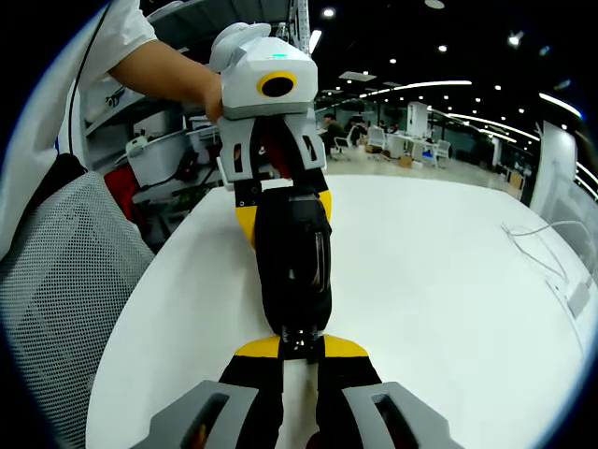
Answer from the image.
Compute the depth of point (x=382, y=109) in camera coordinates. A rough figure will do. 445 centimetres
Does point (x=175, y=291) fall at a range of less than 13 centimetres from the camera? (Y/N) N
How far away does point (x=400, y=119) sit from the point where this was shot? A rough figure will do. 435 centimetres
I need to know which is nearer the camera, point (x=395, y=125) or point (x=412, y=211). point (x=412, y=211)
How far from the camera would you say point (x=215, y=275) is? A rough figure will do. 19 centimetres
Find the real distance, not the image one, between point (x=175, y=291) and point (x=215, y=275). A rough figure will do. 5 centimetres
